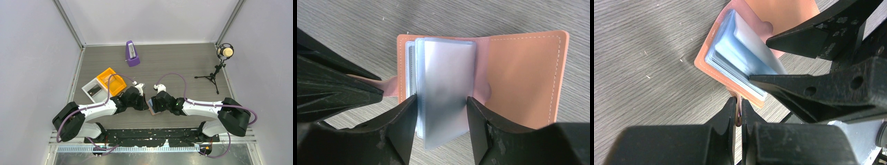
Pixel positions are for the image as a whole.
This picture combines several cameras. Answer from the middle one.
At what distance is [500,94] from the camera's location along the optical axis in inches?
5.36

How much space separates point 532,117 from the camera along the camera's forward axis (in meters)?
0.12

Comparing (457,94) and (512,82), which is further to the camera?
(457,94)

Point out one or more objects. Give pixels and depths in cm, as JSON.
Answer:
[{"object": "card holder", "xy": [525, 75], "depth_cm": 11.7}]

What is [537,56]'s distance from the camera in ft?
0.35

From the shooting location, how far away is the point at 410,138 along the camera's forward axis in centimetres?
12.0

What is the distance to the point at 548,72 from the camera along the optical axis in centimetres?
10.5

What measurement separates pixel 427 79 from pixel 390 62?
0.261ft

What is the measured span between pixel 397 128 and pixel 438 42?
7.6cm

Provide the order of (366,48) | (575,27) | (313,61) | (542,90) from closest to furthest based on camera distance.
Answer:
1. (313,61)
2. (542,90)
3. (575,27)
4. (366,48)

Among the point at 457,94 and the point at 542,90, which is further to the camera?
the point at 457,94

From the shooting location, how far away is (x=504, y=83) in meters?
0.13

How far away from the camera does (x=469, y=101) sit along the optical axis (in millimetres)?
137

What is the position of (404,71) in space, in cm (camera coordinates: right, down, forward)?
(-4.0, -1.2, 14.8)

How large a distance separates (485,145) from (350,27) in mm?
204

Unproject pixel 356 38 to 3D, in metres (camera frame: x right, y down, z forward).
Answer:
(-0.111, -0.057, 0.186)

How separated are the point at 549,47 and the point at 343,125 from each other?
26.2cm

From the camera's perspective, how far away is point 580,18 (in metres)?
0.14
